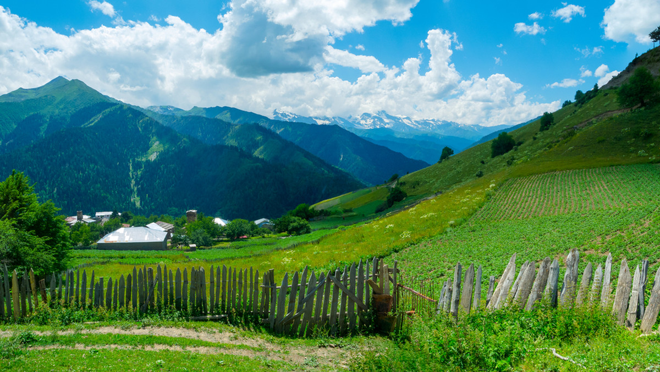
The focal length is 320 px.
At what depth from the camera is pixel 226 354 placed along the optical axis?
7.93m

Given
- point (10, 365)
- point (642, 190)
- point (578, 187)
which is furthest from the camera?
point (578, 187)

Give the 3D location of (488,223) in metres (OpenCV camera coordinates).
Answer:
(13.44, 3.20, 27.22)

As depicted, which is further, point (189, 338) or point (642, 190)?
point (642, 190)

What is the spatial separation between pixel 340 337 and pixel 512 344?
496 cm

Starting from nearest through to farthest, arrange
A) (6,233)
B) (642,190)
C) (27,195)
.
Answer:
1. (6,233)
2. (27,195)
3. (642,190)

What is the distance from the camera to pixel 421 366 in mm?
6191

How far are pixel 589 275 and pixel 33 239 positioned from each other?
22.1 m

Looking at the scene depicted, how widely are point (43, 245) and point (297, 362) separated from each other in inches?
660

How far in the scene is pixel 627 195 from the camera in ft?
95.0

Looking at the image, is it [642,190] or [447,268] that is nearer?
[447,268]

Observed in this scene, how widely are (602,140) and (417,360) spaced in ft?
238

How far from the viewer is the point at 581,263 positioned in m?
13.4

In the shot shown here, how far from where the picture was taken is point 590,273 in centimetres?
748

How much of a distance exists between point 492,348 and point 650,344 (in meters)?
2.92

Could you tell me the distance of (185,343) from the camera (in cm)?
848

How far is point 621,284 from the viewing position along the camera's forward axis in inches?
277

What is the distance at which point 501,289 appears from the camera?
26.0 ft

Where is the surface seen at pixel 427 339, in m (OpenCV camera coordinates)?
(2.05, 3.24, 6.75)

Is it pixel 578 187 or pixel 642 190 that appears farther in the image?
pixel 578 187

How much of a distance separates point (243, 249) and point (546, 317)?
5697cm

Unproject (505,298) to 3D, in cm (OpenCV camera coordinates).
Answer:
(429, 274, 781)

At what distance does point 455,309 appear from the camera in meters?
8.15
